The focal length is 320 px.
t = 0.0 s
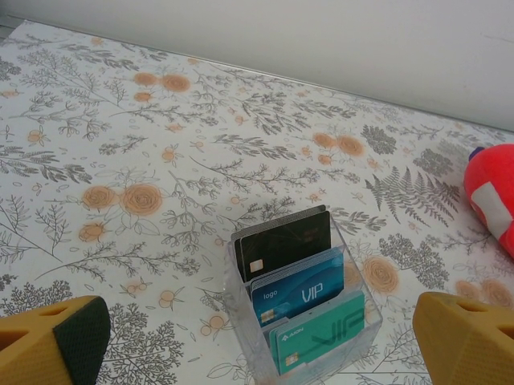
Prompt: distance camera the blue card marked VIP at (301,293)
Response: 0.25m.

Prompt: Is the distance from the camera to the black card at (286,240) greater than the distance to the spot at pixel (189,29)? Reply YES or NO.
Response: NO.

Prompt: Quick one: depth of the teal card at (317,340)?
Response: 0.24m.

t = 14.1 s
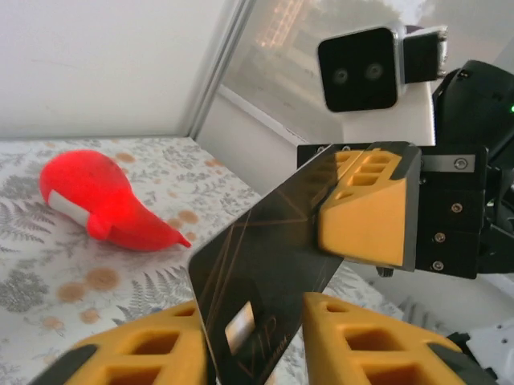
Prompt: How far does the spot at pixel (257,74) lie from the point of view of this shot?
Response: 0.88m.

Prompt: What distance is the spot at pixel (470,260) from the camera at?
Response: 0.16m.

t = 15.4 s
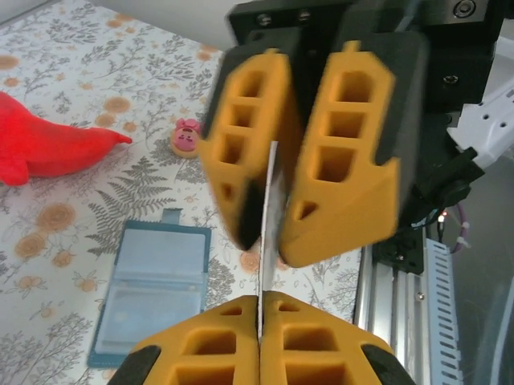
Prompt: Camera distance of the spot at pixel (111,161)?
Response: 0.44m.

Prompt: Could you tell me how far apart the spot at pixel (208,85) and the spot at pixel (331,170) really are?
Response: 0.54m.

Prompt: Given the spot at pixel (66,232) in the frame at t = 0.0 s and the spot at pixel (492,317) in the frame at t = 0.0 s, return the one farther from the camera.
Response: The spot at pixel (66,232) in the frame at t = 0.0 s.

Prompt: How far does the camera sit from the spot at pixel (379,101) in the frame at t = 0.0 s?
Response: 0.55m.

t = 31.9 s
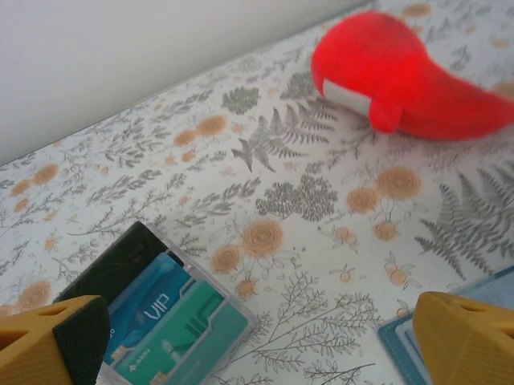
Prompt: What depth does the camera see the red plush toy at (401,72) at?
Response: 0.30m.

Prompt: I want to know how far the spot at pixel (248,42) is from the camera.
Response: 0.57m.

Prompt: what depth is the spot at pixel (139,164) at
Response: 0.43m.

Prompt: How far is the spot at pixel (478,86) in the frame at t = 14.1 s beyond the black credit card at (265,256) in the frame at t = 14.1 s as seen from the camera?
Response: 0.12m.

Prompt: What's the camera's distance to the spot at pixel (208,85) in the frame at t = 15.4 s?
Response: 0.58m.

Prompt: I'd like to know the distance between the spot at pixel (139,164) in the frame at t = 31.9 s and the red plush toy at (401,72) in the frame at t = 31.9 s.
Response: 0.33m.

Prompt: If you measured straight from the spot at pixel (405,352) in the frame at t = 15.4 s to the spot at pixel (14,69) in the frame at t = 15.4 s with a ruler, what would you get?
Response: 0.70m.

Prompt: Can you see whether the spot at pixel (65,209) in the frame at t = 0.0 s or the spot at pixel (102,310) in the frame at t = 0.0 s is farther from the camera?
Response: The spot at pixel (65,209) in the frame at t = 0.0 s.

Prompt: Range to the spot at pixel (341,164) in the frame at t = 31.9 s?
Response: 0.35m.

